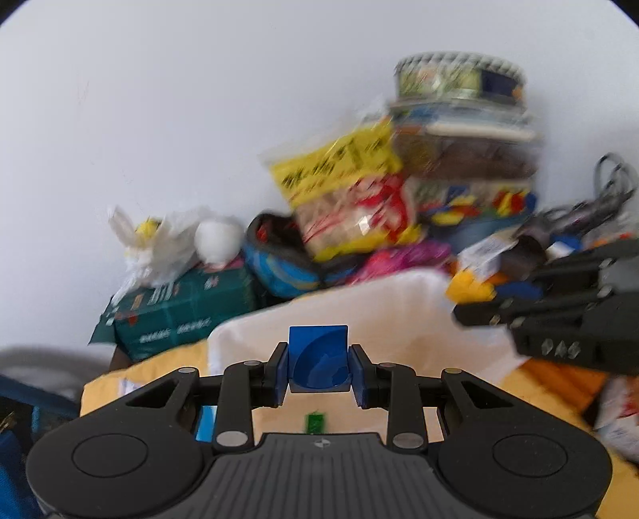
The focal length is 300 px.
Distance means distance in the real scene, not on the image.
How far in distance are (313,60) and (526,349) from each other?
62.2 cm

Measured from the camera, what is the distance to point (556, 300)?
11.3 cm

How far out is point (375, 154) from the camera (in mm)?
516

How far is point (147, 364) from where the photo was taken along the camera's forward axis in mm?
381

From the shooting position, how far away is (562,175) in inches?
17.17

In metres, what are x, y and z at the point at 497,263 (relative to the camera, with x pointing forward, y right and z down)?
(0.405, 0.277, -0.033)

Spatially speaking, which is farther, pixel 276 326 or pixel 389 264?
pixel 389 264

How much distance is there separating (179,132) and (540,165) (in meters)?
0.756

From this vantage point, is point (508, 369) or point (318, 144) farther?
point (318, 144)

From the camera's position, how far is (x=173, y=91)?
0.443 meters

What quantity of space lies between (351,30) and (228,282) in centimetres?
58.1

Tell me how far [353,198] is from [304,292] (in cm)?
18.7

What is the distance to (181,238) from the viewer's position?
1.638 ft

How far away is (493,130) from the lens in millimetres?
367

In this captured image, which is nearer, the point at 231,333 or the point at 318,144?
the point at 231,333

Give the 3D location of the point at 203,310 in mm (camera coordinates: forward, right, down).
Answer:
(470, -192, 44)

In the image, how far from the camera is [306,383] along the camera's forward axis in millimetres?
140

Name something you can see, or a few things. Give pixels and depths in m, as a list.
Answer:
- blue block (318, 357): 0.144 m
- yellow brick (469, 288): 0.181 m
- white bin (399, 311): 0.365 m
